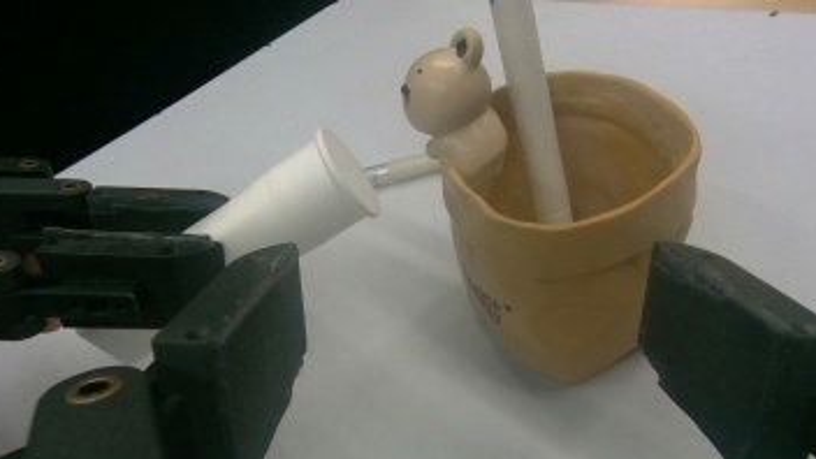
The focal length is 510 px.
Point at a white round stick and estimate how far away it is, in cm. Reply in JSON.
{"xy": [534, 86], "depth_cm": 16.0}
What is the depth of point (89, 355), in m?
0.25
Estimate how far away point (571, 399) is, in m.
0.17
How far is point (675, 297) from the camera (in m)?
0.09
